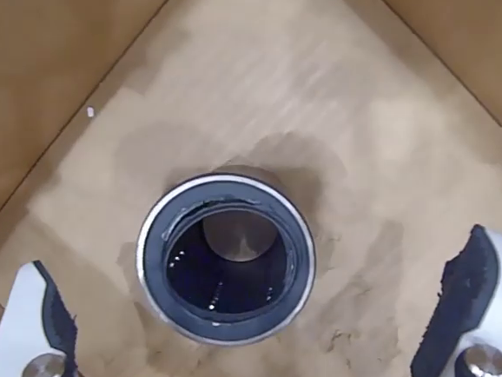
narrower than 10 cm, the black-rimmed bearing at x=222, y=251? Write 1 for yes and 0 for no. 1
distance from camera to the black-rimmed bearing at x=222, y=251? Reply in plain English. I'd say 18.2 cm.
